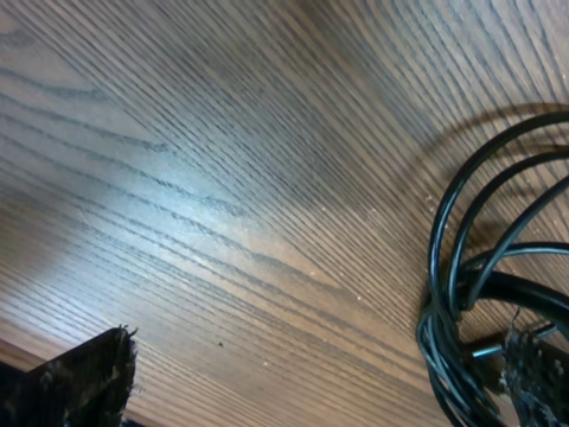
> Work out how far the point at (x=449, y=78) is from the camera's viewpoint. [millimetres] Write numbers in words.
one hundred fifty millimetres
> The point at (x=414, y=176) closer than the point at (x=193, y=288)? Reply YES or NO.
YES
> So how far away from us is the point at (x=277, y=103) in this picture? [millimetres] Write numbers in words.
one hundred sixty-three millimetres
> Find the distance between the point at (x=449, y=78) and the point at (x=358, y=306). [millimetres] Write numbers in words.
one hundred thirty-three millimetres
> please estimate depth for the point at (x=355, y=113)
[millimetres] Write numbers in words.
one hundred sixty-two millimetres
> how far the point at (x=193, y=288) from the point at (x=355, y=113)
[millimetres] Write numbers in words.
one hundred thirty-three millimetres
> Depth of the point at (x=358, y=306) from the viewer? [millimetres] Write numbers in words.
two hundred twenty-two millimetres
